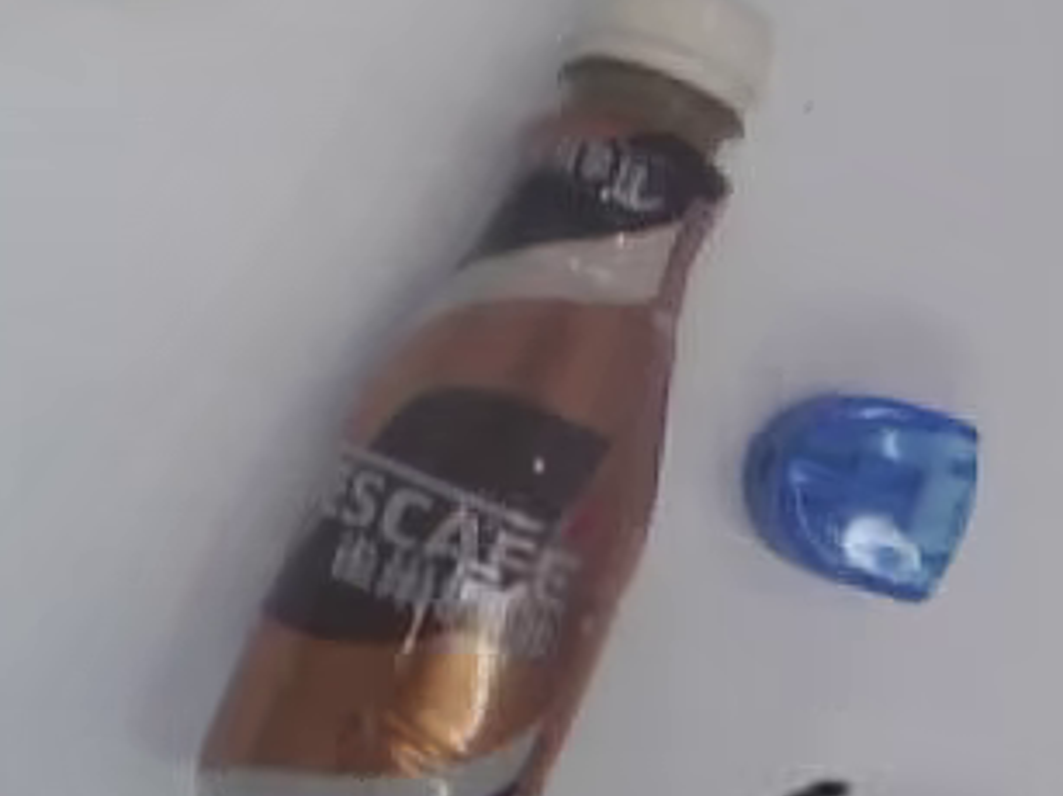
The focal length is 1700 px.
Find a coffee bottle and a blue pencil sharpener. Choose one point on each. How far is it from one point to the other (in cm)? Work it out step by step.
Coffee bottle: at (469, 562), depth ≈ 26.9 cm
Blue pencil sharpener: at (867, 493), depth ≈ 31.5 cm
Gap in the image plane ≈ 7.8 cm
Depth gap = 31.5 - 26.9 = 4.6 cm
Total distance = sqrt(gap in the image plane^2 + depth gap^2) = sqrt(7.8^2 + 4.6^2) = 9.1 cm
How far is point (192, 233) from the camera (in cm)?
31.7
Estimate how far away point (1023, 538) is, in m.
0.335
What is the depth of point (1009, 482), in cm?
33.4
